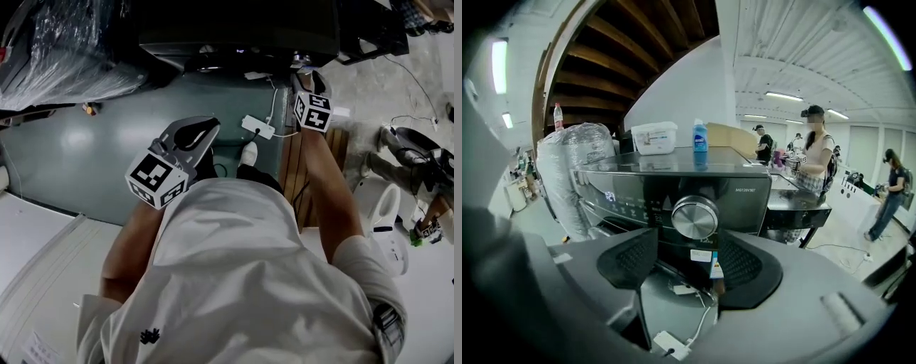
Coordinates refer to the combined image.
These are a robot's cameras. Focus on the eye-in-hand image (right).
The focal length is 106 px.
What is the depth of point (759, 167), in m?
0.147
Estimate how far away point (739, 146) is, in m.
0.802
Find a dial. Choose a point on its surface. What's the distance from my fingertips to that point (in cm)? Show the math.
Where the fingertips would meet: pixel (683, 229), depth ~ 10.7 cm
Dial: pixel (694, 216), depth ~ 13.3 cm
Forward = object depth - fingertip depth = 13.3 - 10.7 = 2.6 cm
Right of the fingertips ~ 1.4 cm
Down from the fingertips ~ -0.4 cm
Distance = sqrt(forward**2 + right**2 + down**2) = sqrt(2.6**2 + 1.4**2 + (-0.4)**2) = 3.0 cm
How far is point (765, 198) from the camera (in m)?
0.125
